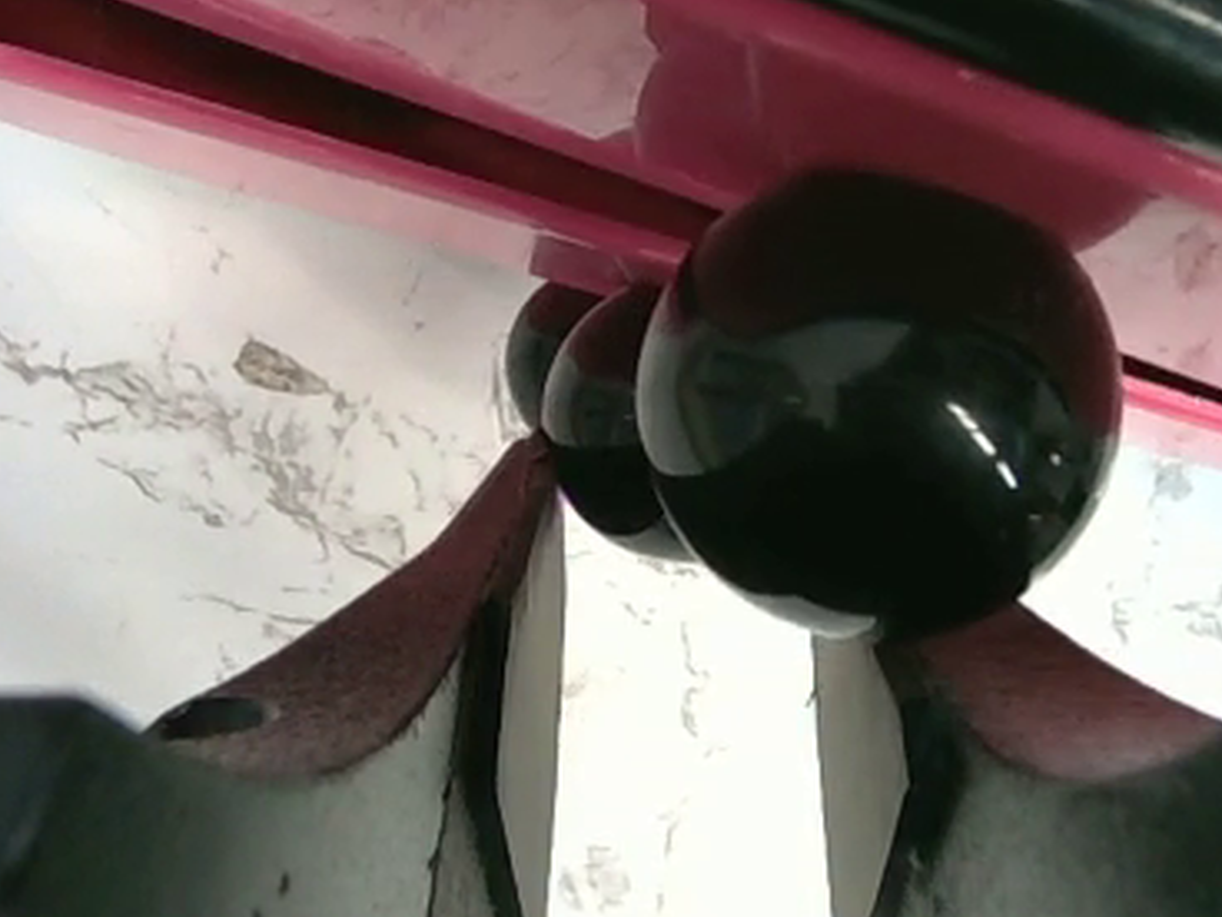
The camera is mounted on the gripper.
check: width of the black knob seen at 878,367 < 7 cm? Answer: yes
